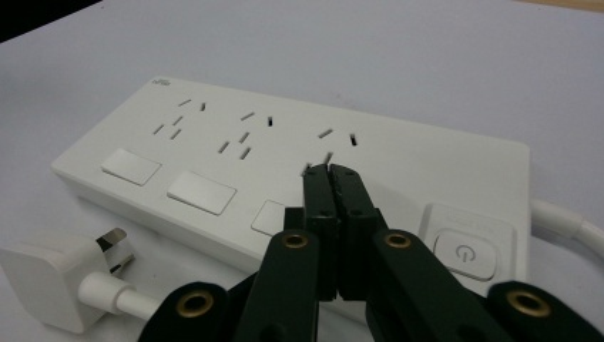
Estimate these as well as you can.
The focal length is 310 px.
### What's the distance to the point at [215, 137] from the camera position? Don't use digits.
Fifteen centimetres

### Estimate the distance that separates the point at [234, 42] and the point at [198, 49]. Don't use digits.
Three centimetres

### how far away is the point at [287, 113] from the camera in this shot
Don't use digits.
Sixteen centimetres

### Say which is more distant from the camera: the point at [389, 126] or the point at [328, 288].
The point at [389, 126]

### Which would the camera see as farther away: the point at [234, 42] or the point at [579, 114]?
The point at [234, 42]

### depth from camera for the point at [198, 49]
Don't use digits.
Twenty-seven centimetres

